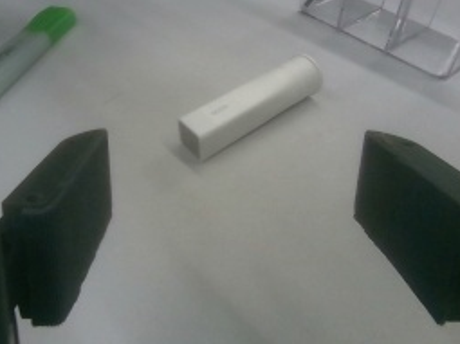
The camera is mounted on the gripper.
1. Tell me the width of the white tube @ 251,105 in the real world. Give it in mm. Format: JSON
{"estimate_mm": 25}
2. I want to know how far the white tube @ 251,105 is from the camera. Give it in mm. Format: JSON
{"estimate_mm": 208}
